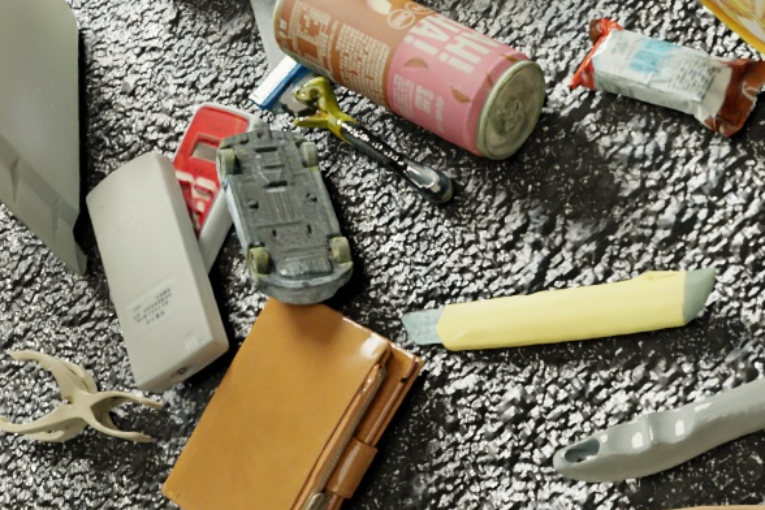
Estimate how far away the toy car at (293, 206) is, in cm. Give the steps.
Opposite edges: (258, 128), (314, 304)
Physical span across the line of sight ≈ 10.0 cm
Apparent span = √((314 - 258)² + (304 - 128)²) = 185 px
Focal length ≈ 1190 px
Depth = focal length · physical span / apparent span = 1190 · 10.0 / 185 = 64.3 cm
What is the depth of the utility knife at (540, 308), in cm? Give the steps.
Opposite edges: (408, 336), (711, 292)
Physical span across the line of sight ≈ 15.1 cm
Apparent span = √((711 - 408)² + (336 - 292)²) = 306 px
Depth = focal length · physical span / apparent span = 1190 · 15.1 / 306 = 58.7 cm
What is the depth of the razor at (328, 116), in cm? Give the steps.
Opposite edges: (263, 77), (454, 190)
Physical span across the line of sight ≈ 12.4 cm
Apparent span = √((454 - 263)² + (190 - 77)²) = 222 px
Depth = focal length · physical span / apparent span = 1190 · 12.4 / 222 = 66.5 cm
